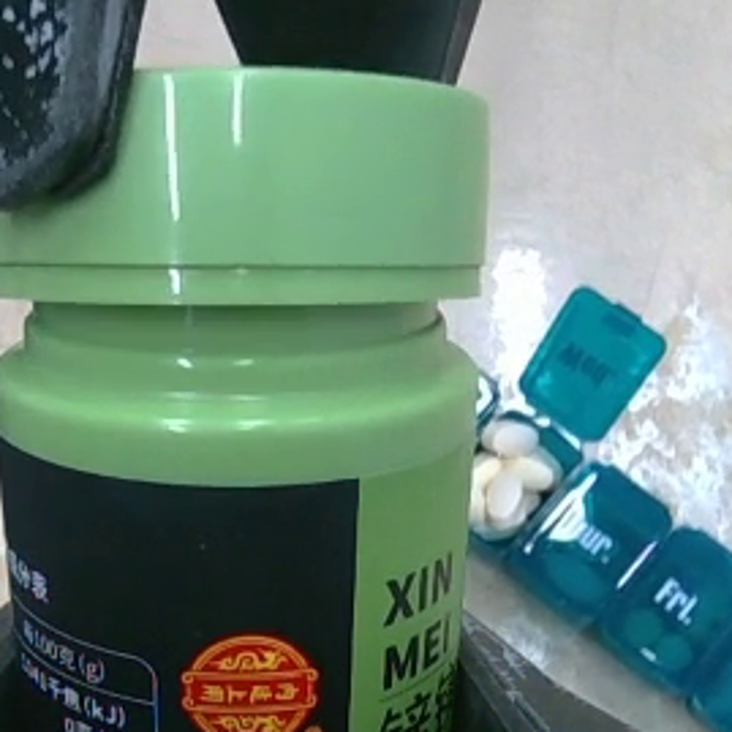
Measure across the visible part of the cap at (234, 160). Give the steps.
Physical size ≈ 1.8 cm
Endpoints: (234, 69), (234, 303)
Size in pixels = 303 − 69 = 234 px
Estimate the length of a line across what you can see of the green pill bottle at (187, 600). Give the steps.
Physical size ≈ 4.4 cm
Endpoints: (14, 600), (461, 600)
Size in pixels = 461 − 14 = 447 px
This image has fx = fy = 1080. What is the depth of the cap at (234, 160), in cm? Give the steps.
Distance from the camera = focal length × physical size / size in pixels = 1080 × 1.8 / 234 = 8.3 cm
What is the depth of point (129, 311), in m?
0.09
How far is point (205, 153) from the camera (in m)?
0.08
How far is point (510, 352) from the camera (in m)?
0.33
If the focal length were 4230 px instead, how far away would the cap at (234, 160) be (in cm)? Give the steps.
Distance from the camera = focal length × physical size / size in pixels = 4230 × 1.8 / 234 = 32.5 cm
